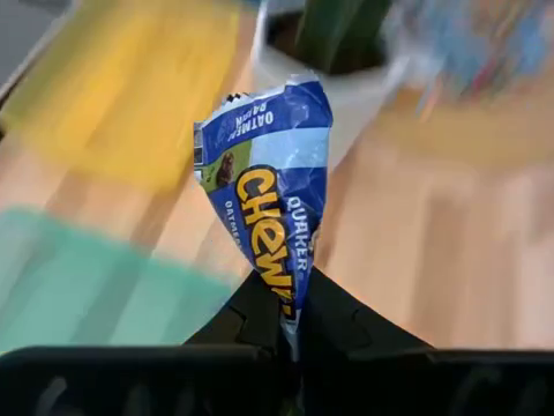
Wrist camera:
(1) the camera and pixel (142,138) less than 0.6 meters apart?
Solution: yes
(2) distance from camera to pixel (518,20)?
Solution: 0.567 meters
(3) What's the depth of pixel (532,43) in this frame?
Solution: 0.550 meters
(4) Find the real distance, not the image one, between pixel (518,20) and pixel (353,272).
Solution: 0.466 meters
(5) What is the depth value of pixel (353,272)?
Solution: 0.402 meters
